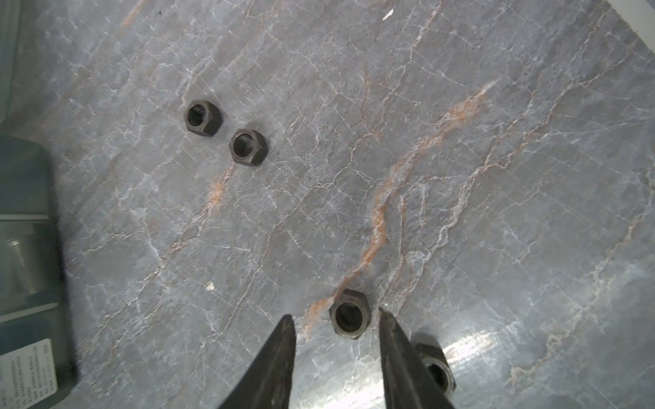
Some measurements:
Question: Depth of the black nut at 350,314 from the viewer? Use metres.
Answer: 0.129

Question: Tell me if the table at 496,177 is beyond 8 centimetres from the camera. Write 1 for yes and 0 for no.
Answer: 1

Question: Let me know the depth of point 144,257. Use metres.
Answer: 0.169

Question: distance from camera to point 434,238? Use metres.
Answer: 0.128

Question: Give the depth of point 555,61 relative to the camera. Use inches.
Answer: 4.8

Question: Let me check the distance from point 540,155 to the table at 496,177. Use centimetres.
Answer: 2.3

